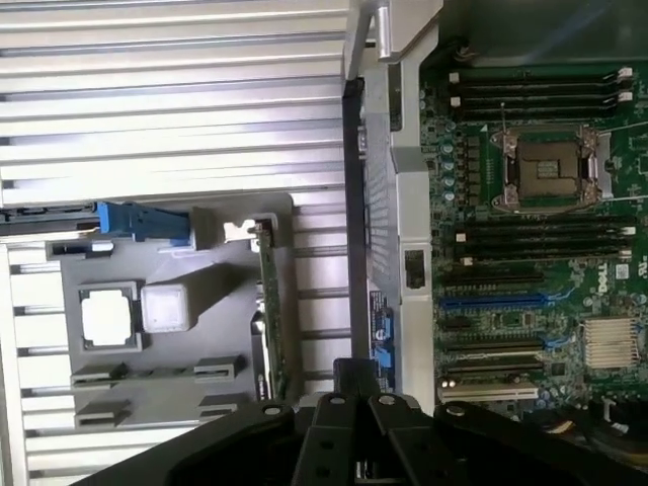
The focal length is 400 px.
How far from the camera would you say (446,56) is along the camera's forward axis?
32.3cm

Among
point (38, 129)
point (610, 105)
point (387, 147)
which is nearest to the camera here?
point (387, 147)

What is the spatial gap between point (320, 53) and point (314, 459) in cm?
36.4

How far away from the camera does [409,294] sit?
205 millimetres

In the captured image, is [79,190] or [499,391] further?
[79,190]

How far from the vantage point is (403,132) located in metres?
0.216

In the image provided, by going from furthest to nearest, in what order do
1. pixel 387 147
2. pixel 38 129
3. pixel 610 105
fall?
1. pixel 38 129
2. pixel 610 105
3. pixel 387 147

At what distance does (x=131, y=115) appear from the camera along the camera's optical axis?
37.1 cm

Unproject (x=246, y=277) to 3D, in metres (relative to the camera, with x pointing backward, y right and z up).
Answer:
(-0.371, -0.071, -0.028)

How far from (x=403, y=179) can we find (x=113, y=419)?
0.332 metres

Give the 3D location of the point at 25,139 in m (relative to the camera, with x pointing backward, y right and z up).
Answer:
(-0.372, -0.281, 0.103)

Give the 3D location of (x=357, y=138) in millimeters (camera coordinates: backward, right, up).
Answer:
(-351, 31, 96)

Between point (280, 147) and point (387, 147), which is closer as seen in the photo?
point (387, 147)

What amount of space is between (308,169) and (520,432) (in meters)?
0.311

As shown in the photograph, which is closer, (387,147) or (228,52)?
(387,147)

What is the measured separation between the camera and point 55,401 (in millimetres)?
382

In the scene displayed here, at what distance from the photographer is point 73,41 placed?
14.48 inches

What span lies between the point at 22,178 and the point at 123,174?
0.097 m

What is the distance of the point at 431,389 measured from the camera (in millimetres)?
207

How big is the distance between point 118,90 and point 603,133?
43.6cm

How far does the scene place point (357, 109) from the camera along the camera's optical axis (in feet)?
1.149

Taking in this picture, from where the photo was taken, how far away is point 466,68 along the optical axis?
344 mm

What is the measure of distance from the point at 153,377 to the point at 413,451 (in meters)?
0.329
